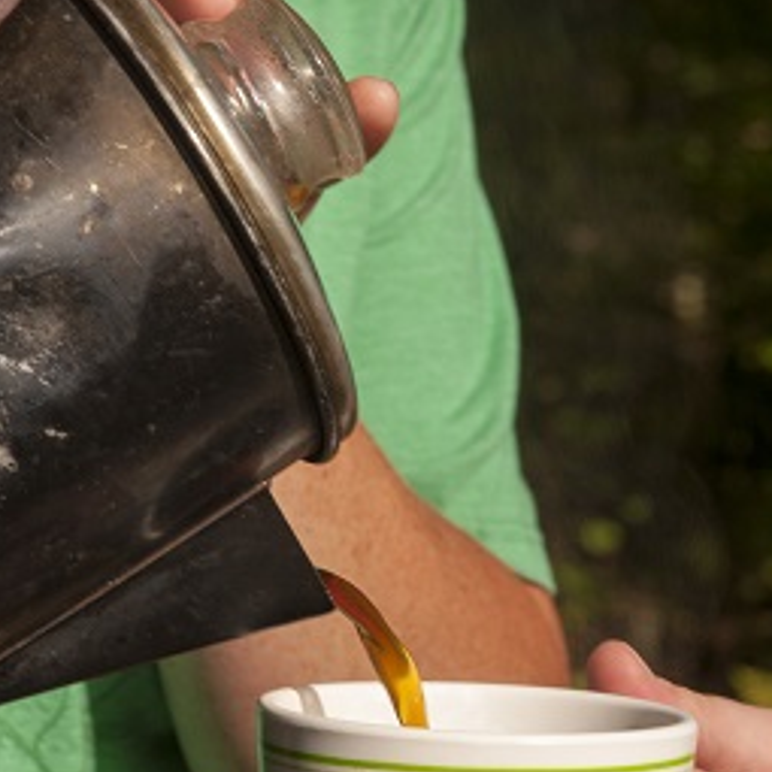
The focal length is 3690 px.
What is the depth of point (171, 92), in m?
0.742
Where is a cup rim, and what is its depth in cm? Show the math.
Position in the image: (485, 737)
Endpoints: (261, 712), (694, 722)
Size in the image = √((694 - 261)² + (722 - 712)²) = 433 px
Real size ≈ 9.5 cm
Distance = focal length × real size / size in the image = 3690 × 9.5 / 433 = 81.0 cm
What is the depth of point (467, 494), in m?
1.099
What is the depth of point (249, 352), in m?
0.756
